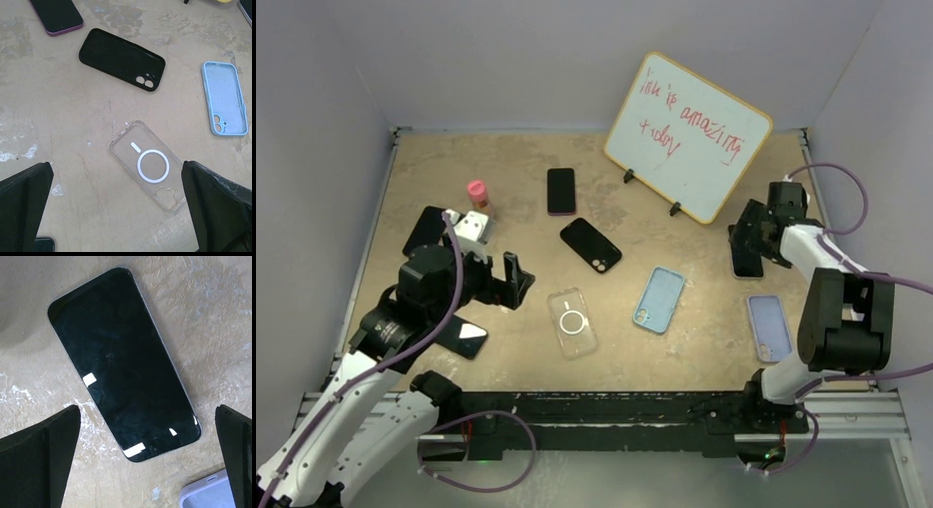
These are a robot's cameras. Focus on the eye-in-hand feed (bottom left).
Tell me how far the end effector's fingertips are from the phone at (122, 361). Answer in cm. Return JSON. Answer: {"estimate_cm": 4.9}
